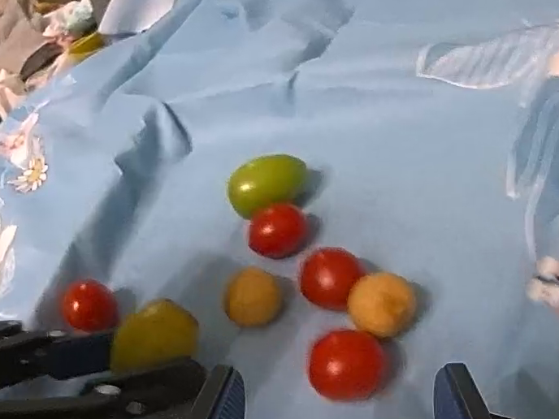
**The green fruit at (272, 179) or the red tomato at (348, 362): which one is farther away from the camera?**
green fruit

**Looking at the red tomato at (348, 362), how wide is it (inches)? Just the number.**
1.1

